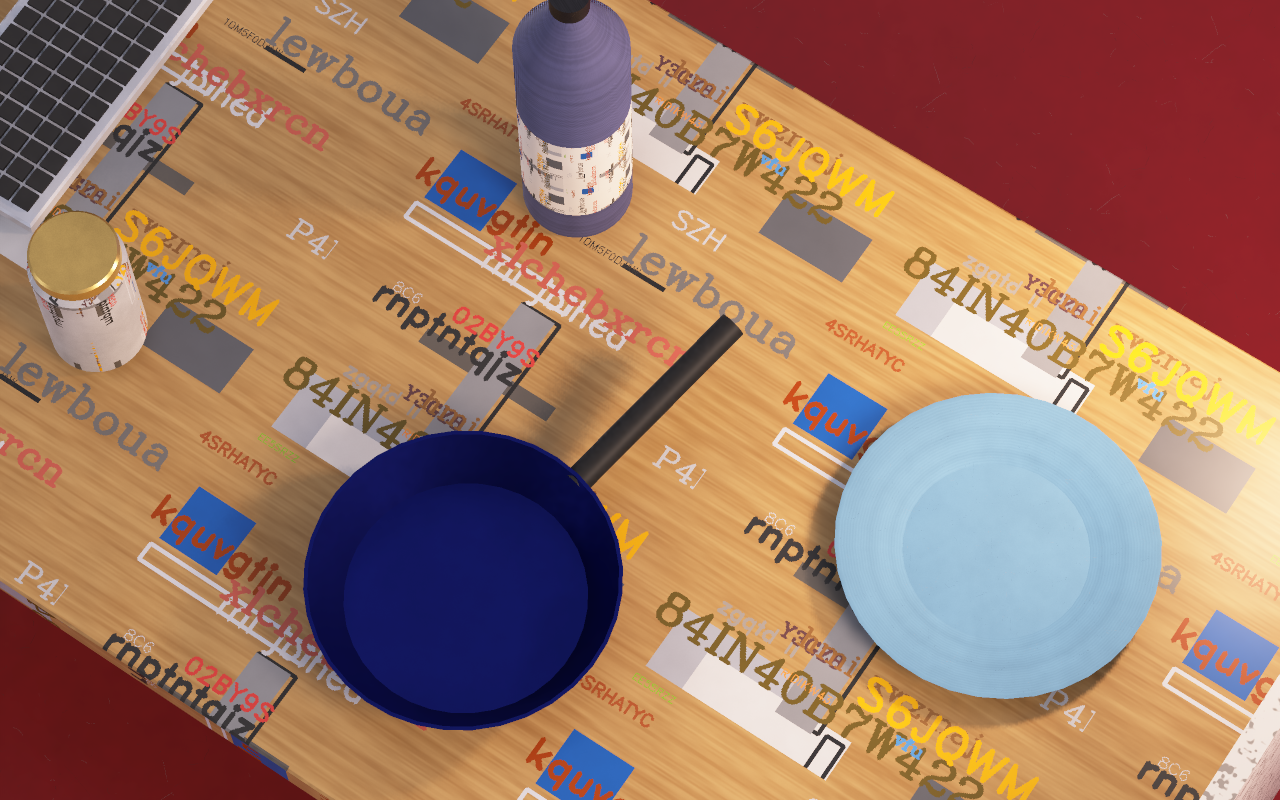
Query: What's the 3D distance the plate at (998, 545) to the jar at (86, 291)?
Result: about 2.3 feet
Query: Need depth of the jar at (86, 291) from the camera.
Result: about 9.0 feet
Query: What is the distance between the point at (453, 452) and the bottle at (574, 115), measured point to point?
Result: about 0.9 feet
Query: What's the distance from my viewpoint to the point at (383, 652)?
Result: about 9.1 feet
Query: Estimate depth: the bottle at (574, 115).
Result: about 8.9 feet
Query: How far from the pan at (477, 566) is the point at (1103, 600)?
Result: about 1.6 feet
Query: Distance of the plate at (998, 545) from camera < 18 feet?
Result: yes
